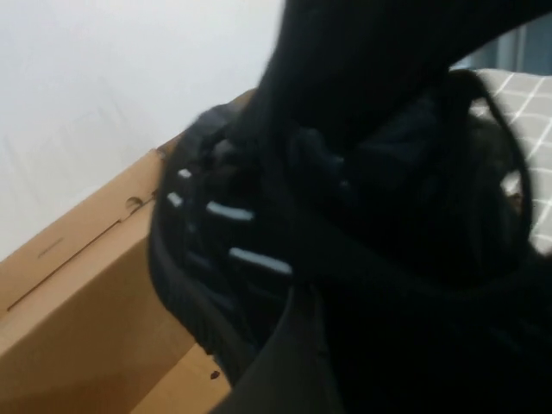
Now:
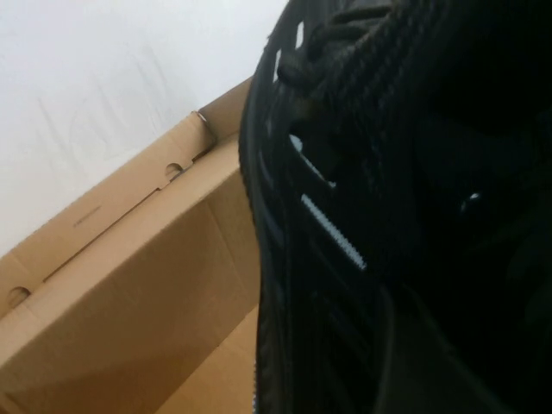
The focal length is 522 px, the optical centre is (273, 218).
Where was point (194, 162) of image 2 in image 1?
[153, 196]
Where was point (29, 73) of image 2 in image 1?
out of view
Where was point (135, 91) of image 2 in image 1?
[97, 131]
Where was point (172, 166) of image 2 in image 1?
[132, 199]
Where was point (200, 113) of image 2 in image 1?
[159, 150]
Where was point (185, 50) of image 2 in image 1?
[143, 93]
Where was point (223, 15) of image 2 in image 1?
[180, 62]
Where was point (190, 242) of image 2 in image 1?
[146, 267]
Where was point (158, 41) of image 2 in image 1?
[118, 86]
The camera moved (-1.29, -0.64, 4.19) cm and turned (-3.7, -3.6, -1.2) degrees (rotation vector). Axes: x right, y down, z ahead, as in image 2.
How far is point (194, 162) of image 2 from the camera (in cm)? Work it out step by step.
Match in image 1: (153, 196)
Lens distortion: small
Corrected for the turn = (153, 196) rotated by (3.7, 3.6, 1.2) degrees = (187, 160)
Disparity in x = 187 - 194 = -7 px, too small to triangulate
Depth ~ 50.9 cm
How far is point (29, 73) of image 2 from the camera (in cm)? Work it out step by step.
Match in image 1: out of view, so can't triangulate
Depth ~ 41.8 cm
